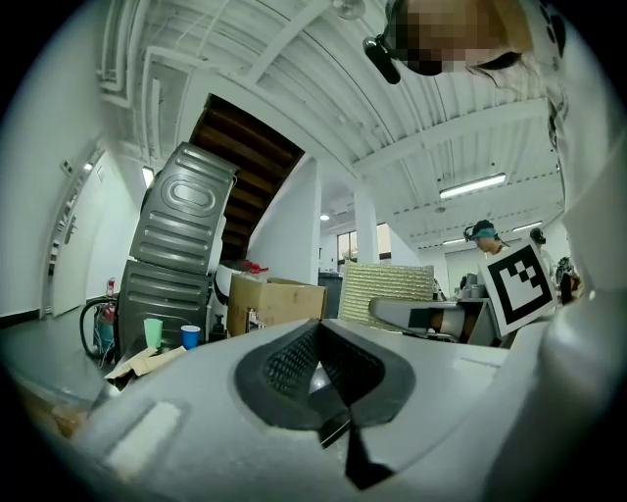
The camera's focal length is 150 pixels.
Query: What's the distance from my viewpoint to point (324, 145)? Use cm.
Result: Somewhere near 146 cm.
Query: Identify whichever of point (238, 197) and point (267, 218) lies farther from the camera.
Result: That's point (267, 218).
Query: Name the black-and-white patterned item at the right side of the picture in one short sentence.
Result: It is a square fiducial marker printed in black on a white panel.
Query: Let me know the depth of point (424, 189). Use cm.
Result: Roughly 225 cm from the viewpoint.
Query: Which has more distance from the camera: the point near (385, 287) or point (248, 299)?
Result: Point (248, 299) is more distant.
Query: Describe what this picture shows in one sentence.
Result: A fisheye view past a black gripper shows a white-walled indoor workspace with stacked grey molded cases, a brown box, cups, a staircase and a few people.
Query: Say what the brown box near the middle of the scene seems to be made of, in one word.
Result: Cardboard
